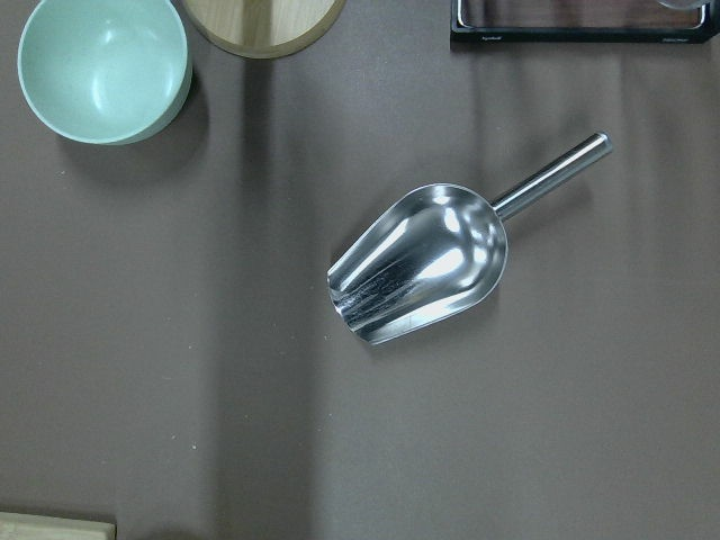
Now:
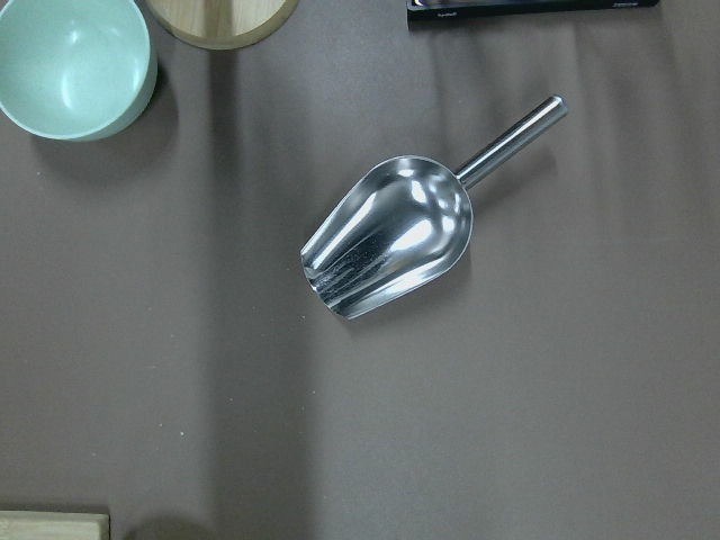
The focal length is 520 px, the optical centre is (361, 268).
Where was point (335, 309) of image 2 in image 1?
[359, 333]
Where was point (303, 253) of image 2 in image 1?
[329, 274]
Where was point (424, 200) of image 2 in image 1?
[457, 229]
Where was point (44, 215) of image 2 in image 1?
[66, 216]
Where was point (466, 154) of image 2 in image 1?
[501, 183]
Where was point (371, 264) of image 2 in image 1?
[398, 290]
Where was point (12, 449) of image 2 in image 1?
[21, 451]
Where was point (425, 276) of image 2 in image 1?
[454, 306]
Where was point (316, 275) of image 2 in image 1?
[341, 296]
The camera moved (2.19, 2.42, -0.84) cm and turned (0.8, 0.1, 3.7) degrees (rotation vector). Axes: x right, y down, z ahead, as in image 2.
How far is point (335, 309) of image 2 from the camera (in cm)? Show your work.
Same point in image 1: (359, 333)
Lens distortion: small
Without the rotation = (359, 333) rotated by (-0.8, -0.1, -3.7) degrees = (363, 340)
Parallax in y = 340 - 309 = 31 px
Pixels from centre = 340 - 268 = 72 px
Depth = (focal length * move down - pixels from centre * move ahead) / parallax = (520 * 2.42 - 72 * (-0.84)) / 31 = (1258.4 - (-60.48)) / 31 = 1318.88 / 31 = 42.5 cm
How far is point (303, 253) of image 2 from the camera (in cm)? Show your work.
Same point in image 1: (329, 274)
Lens distortion: small
Without the rotation = (329, 274) rotated by (-0.8, -0.1, -3.7) degrees = (329, 283)
Parallax in y = 283 - 253 = 30 px
Pixels from centre = 283 - 268 = 15 px
Depth = (focal length * move down - pixels from centre * move ahead) / parallax = (520 * 2.42 - 15 * (-0.84)) / 30 = (1258.4 - (-12.6)) / 30 = 1271 / 30 = 42.4 cm
